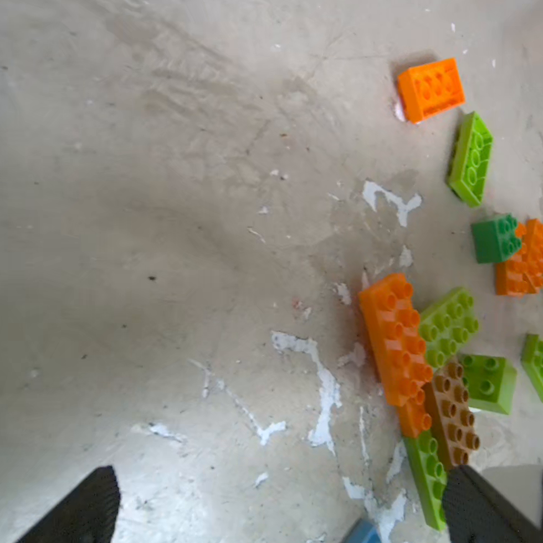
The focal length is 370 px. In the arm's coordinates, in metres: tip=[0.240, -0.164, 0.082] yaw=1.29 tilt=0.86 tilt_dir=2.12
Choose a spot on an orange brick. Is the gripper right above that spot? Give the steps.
Orange brick: pixel (430, 85)
Spot straight below the gripper: (180, 429)
Offset right in the picture: about 0.165 m
Offset up in the picture: about 0.191 m
Picture right, in the arm's axes = (cos(yaw), sin(yaw)) = (cos(1.29), sin(1.29)) = (0.277, 0.961)
Picture up, in the arm's axes = (-sin(yaw), cos(yaw)) = (-0.961, 0.277)
Move = offset right * picture right + offset up * picture up = 0.165 * (0.277, 0.961) + 0.191 * (-0.961, 0.277) = (-0.138, 0.211) m
New position = tip + move = (0.240, -0.164) + (-0.138, 0.211) = (0.102, 0.047) m
Distance to move = sqrt((-0.138)^2 + 0.211^2) = 0.252 m
Lined up (within 0.02 m)? 0.252 >= 0.02, so no
